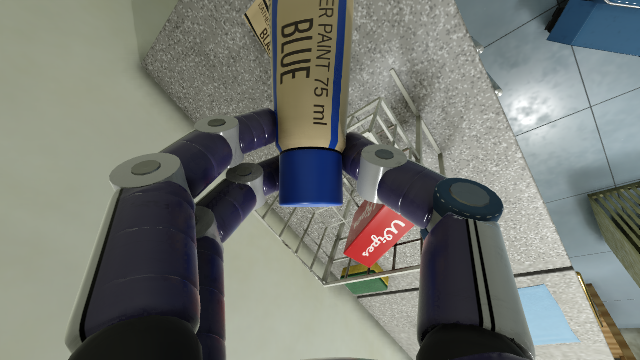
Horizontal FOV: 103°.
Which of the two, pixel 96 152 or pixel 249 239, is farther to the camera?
pixel 249 239

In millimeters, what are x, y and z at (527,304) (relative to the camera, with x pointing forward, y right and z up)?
(516, 415, -249)

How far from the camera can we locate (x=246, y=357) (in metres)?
0.418

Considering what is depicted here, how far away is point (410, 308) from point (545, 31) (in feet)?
3.305

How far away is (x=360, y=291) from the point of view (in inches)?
23.91

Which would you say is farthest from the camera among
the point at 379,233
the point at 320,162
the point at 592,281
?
the point at 592,281

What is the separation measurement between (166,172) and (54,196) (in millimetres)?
375

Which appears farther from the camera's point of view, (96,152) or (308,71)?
(96,152)

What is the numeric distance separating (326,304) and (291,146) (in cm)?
58.0

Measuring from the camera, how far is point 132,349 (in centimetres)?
3.6

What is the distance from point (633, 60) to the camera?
84.8 centimetres

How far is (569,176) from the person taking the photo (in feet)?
3.642

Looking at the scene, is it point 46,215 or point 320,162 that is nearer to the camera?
point 320,162

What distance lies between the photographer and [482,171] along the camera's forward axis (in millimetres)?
389

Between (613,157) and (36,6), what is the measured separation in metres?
1.711

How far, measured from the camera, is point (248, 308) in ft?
1.481

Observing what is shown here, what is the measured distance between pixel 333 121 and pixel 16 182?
0.402 meters

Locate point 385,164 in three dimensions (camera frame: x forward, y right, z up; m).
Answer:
(0.098, 0.025, 0.006)

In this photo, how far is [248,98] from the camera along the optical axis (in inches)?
17.19

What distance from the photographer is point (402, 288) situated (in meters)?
0.606

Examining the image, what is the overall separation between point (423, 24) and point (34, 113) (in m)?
0.500

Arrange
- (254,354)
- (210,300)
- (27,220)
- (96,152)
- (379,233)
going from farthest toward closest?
1. (254,354)
2. (96,152)
3. (27,220)
4. (379,233)
5. (210,300)

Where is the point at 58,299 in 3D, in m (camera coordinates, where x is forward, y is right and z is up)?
(0.287, -0.291, -0.133)
